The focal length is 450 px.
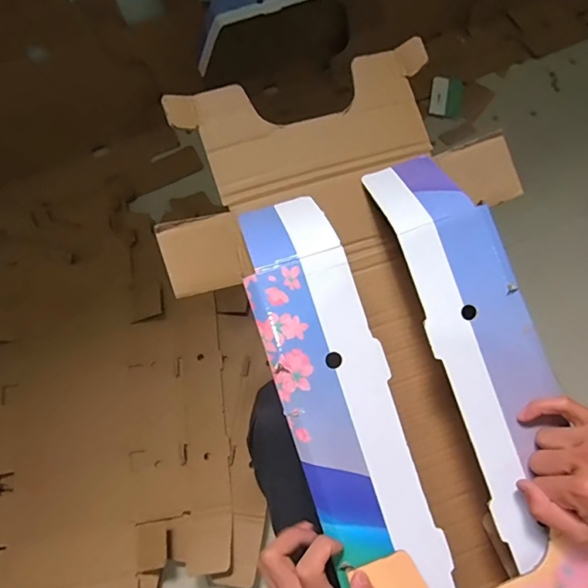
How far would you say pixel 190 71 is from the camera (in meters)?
1.14

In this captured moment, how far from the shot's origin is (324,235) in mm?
412

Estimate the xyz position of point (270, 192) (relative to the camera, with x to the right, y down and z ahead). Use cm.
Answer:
(-2.3, -10.8, 50.1)

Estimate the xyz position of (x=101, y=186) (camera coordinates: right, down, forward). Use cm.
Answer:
(-46.7, -26.0, 117.9)

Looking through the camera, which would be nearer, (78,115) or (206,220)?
(206,220)

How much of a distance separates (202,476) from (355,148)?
0.67 m

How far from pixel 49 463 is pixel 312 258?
2.655 ft

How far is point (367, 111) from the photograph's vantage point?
0.53 metres

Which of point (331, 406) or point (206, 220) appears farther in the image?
point (206, 220)

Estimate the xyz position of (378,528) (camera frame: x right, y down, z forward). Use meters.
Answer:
(0.073, 0.200, 0.368)

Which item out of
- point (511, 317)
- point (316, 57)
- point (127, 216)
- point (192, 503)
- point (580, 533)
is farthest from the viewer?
point (316, 57)

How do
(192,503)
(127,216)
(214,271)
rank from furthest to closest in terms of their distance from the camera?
(127,216) > (192,503) > (214,271)

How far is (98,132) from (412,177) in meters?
1.00

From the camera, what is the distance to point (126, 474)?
88.2 cm

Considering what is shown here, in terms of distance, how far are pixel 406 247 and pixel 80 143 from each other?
1.08 m

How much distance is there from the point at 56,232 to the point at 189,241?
2.609 ft

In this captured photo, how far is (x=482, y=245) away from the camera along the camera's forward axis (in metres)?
0.42

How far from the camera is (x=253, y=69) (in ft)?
4.03

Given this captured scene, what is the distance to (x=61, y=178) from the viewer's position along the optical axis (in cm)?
121.0

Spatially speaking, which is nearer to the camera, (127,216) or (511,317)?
(511,317)

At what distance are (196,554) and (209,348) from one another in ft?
1.26

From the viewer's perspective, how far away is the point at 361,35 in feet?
4.01

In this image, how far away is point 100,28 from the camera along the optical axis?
1032 mm
